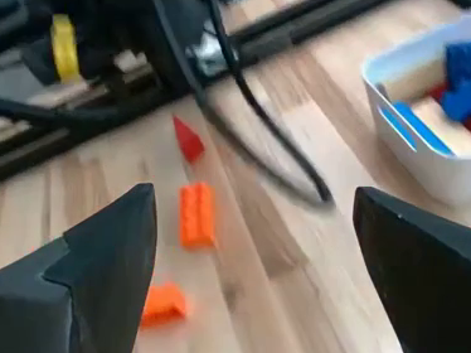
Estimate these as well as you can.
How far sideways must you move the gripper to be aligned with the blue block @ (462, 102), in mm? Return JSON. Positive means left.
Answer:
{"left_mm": -201}
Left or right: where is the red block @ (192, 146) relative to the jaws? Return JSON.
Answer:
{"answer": "left"}
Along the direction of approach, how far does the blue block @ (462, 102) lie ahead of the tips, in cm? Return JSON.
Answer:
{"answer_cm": 24.9}
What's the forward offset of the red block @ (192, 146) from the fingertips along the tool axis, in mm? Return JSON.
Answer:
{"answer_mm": 359}
